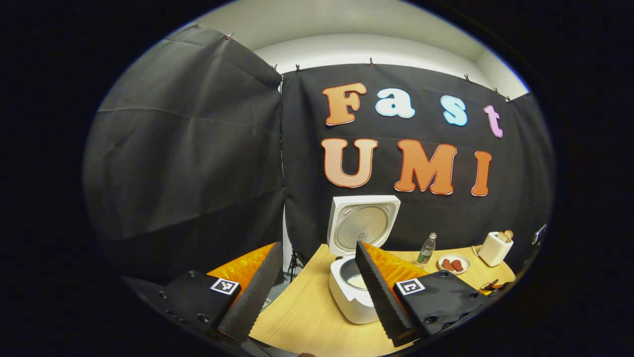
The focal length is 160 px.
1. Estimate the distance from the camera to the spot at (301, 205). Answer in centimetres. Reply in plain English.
The z-distance from the camera to the spot at (301, 205) is 109.7 centimeters.
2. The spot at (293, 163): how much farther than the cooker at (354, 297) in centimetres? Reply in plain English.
The difference in camera distance, the spot at (293, 163) minus the cooker at (354, 297), is 75.9 centimeters.
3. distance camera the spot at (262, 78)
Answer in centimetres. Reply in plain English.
The distance between the camera and the spot at (262, 78) comes out to 78.6 centimeters.
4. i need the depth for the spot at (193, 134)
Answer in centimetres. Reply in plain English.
From where the picture was taken, the spot at (193, 134) is about 43.6 centimeters away.
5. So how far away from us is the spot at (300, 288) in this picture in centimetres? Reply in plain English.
The spot at (300, 288) lies at roughly 49.9 centimeters from the camera.
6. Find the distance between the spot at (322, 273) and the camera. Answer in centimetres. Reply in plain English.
Along the camera's viewing axis, the spot at (322, 273) is 60.8 centimeters out.
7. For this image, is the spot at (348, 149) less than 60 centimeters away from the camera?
No.
